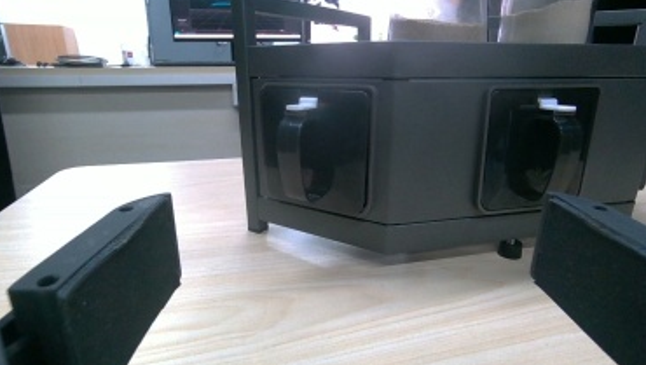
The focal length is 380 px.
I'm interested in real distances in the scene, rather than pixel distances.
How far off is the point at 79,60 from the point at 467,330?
1.601 metres

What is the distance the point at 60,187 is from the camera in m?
0.407

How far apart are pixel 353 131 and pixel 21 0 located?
12.974 ft

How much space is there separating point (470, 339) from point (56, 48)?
3.706m

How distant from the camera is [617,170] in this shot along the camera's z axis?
263 millimetres

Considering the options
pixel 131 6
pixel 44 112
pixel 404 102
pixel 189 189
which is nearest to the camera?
pixel 404 102

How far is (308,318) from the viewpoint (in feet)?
0.633

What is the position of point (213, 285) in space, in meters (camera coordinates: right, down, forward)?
(-0.064, 0.060, 0.222)

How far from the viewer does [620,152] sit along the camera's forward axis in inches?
10.24

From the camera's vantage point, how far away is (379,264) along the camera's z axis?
25.1 centimetres

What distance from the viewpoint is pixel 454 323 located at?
0.190m

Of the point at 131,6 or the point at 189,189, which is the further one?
the point at 131,6

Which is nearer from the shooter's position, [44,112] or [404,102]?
[404,102]

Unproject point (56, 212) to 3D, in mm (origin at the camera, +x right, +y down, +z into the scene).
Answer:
(-239, 27, 335)

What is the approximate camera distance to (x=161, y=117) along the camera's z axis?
1.487 m

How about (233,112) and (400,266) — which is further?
(233,112)

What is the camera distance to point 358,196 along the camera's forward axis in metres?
0.227

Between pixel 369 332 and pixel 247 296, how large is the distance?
7.1 cm

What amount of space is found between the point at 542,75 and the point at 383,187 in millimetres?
117

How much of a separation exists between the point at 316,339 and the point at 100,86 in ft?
4.973

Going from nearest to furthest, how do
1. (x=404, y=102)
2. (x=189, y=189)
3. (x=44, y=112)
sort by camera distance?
(x=404, y=102)
(x=189, y=189)
(x=44, y=112)

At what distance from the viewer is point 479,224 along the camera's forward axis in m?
0.244

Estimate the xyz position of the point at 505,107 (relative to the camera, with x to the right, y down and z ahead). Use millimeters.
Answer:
(107, -44, 224)
